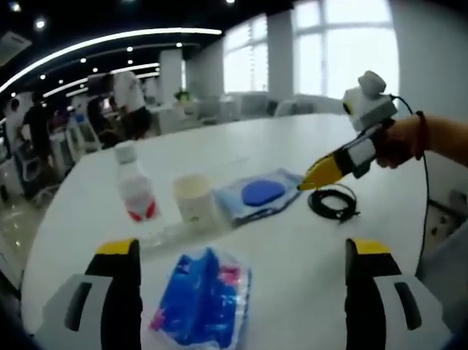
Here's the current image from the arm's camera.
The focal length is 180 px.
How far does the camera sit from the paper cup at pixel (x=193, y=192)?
about 28.3 centimeters
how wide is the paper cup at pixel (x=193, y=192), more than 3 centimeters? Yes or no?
yes
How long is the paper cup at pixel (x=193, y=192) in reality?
about 10.2 centimeters
